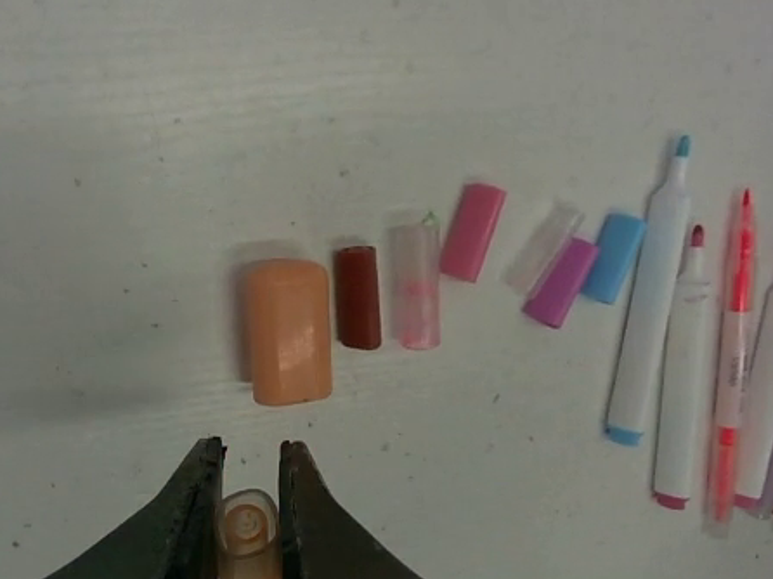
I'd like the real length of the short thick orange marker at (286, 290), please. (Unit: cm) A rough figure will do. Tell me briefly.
End to end, the short thick orange marker at (286, 290) spans about 4 centimeters.
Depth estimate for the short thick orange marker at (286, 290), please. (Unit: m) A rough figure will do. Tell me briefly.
From the lens, the short thick orange marker at (286, 290) is about 0.19 meters away.
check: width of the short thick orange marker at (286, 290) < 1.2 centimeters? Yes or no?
no
